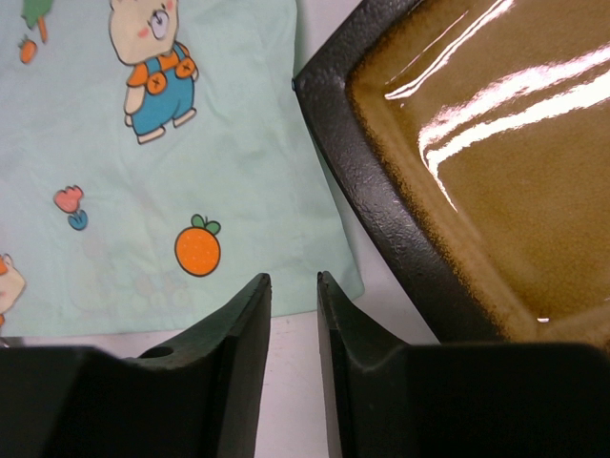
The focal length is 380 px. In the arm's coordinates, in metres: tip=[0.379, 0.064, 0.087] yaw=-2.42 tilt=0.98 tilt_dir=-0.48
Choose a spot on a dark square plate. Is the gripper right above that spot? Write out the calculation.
Dark square plate: pixel (477, 172)
Spot straight below the gripper: (350, 268)
Gap right in the image ~ 0.064 m
Gap up in the image ~ 0.045 m
Image right, in the arm's axes = (cos(yaw), sin(yaw)) = (cos(-2.42), sin(-2.42)) = (-0.751, -0.661)
Image up, in the arm's axes = (-sin(yaw), cos(yaw)) = (0.661, -0.751)
Move = gap right * image right + gap up * image up = 0.064 * (-0.751, -0.661) + 0.045 * (0.661, -0.751) = (-0.018, -0.076) m
Target = tip + move = (0.379, 0.064) + (-0.018, -0.076) = (0.361, -0.012) m
Distance to move = sqrt((-0.018)**2 + (-0.076)**2) = 0.078 m
Lined up (within 0.02 m)? 0.078 >= 0.02, so no
